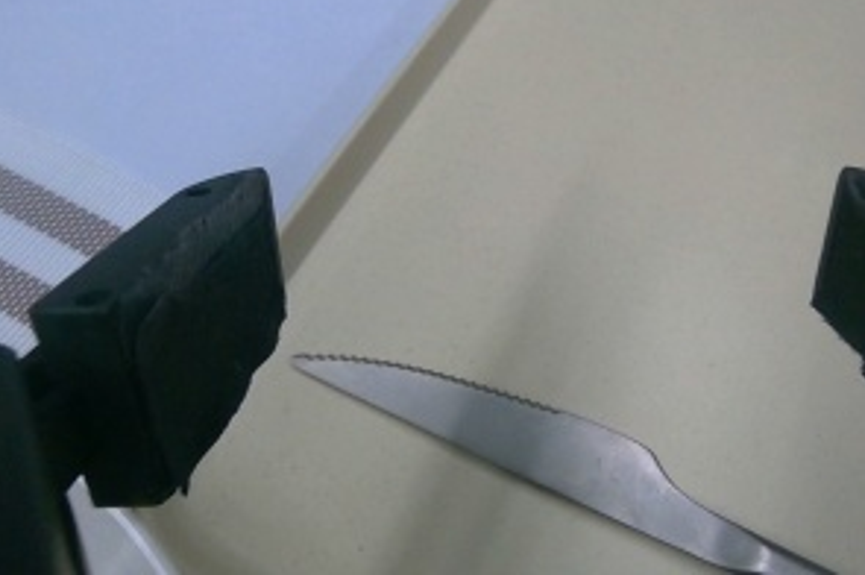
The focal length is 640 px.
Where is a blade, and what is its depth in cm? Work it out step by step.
Pixel: (532, 438)
Edge pixels: (549, 487), (580, 420)
Size in pixels = √((580 - 549)² + (487 - 420)²) = 74 px
True size ≈ 1.9 cm
Depth = focal length × true size / size in pixels = 640 × 1.9 / 74 = 16.4 cm
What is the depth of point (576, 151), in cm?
21.4
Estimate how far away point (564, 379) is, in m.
0.178
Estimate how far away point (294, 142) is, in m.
0.205
